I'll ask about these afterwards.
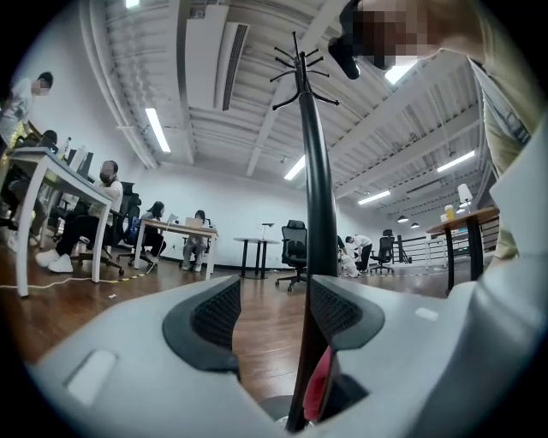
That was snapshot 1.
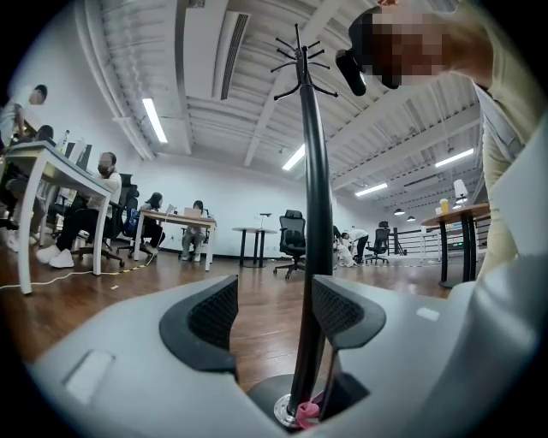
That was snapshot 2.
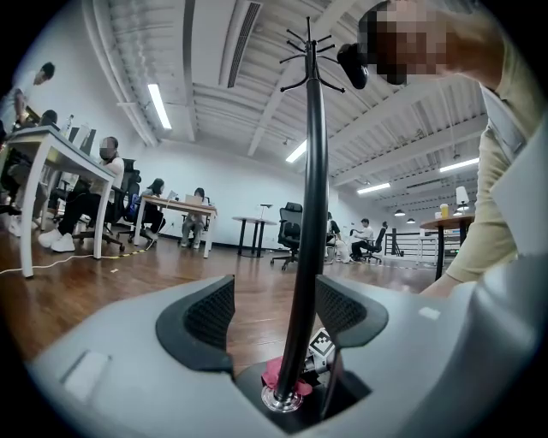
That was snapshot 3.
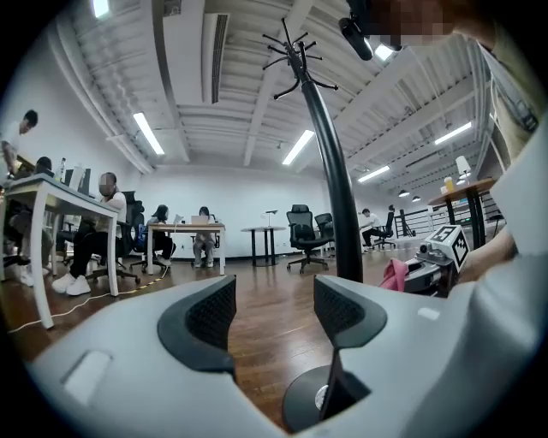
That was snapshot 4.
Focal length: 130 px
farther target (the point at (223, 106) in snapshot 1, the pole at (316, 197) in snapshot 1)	point at (223, 106) in snapshot 1
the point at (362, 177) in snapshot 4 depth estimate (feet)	13
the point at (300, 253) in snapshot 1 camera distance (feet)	7
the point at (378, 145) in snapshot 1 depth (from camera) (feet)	8
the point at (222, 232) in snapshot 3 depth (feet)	10
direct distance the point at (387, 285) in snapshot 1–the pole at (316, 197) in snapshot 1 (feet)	8
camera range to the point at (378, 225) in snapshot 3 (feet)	18
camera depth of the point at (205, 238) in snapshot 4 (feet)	8
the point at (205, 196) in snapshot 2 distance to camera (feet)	10
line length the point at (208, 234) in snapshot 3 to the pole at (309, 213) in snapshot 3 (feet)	6
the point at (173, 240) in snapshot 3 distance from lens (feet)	8
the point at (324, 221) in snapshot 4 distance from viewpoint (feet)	9
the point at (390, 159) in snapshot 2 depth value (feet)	8
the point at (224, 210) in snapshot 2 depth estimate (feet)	11
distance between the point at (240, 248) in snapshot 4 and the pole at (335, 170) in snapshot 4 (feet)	11
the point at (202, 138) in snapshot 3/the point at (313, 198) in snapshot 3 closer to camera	point at (313, 198) in snapshot 3
